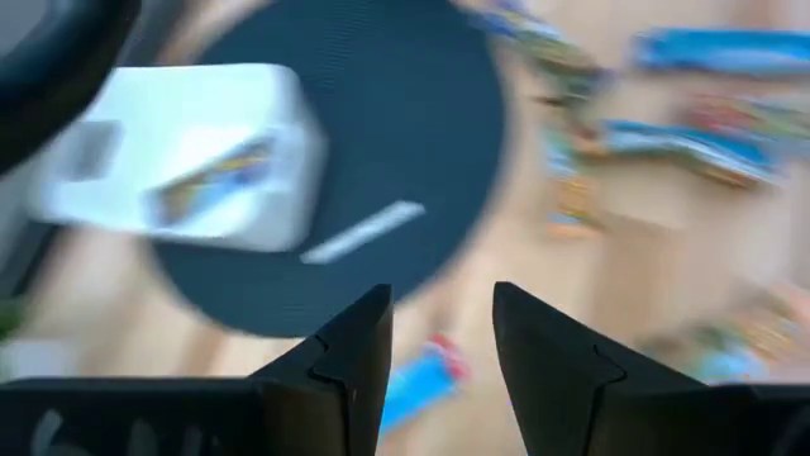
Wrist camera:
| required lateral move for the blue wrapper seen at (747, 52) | right |
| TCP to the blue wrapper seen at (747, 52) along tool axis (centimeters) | 24.0 |
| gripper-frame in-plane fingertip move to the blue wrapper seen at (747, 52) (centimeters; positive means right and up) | 24.6, 7.8 |
